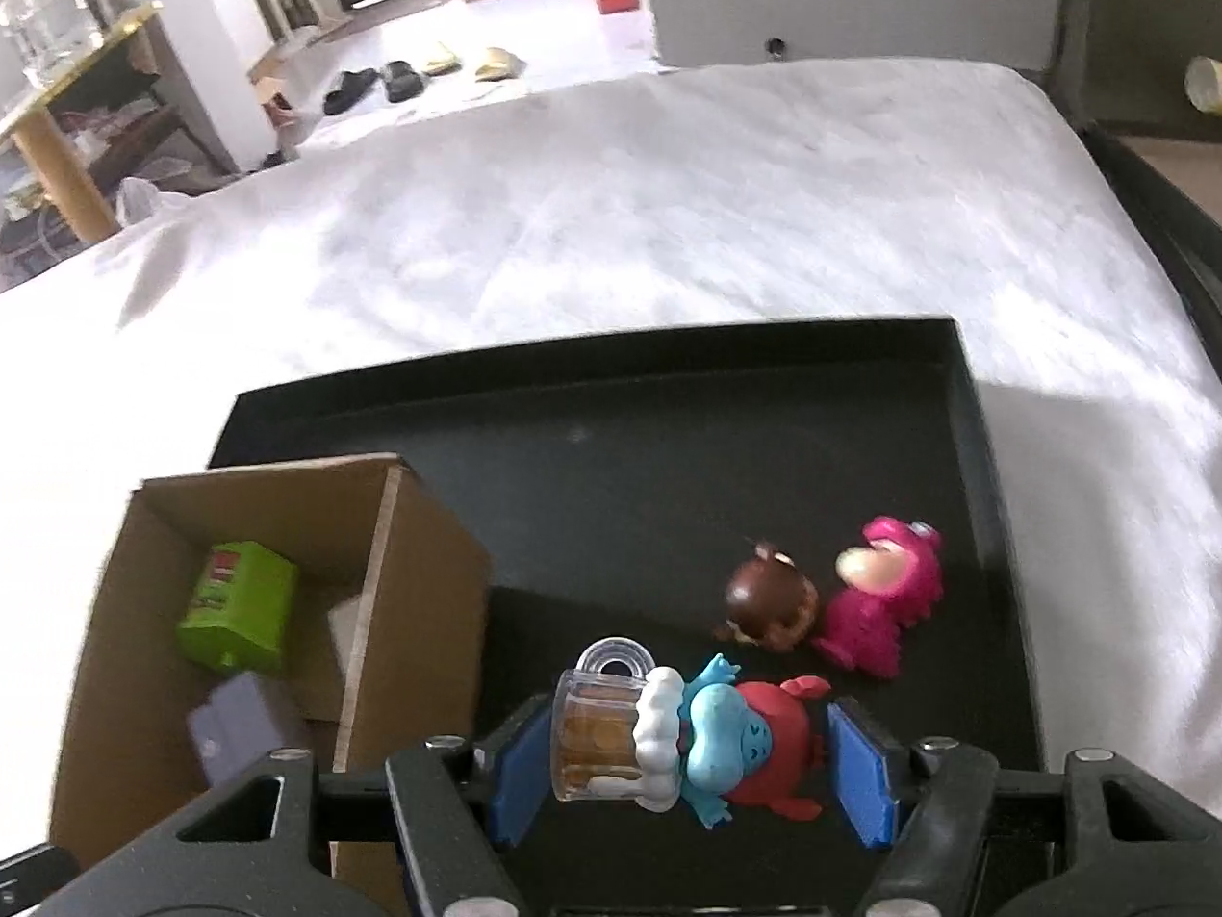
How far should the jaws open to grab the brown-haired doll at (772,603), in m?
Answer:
0.035 m
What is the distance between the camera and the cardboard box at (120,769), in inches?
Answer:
8.7 in
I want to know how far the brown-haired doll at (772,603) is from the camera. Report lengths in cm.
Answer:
26.3 cm
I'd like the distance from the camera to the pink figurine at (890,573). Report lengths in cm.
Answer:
26.6 cm
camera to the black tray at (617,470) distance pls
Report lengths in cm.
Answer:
33.9 cm
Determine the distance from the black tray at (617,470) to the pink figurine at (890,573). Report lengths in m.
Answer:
0.141 m
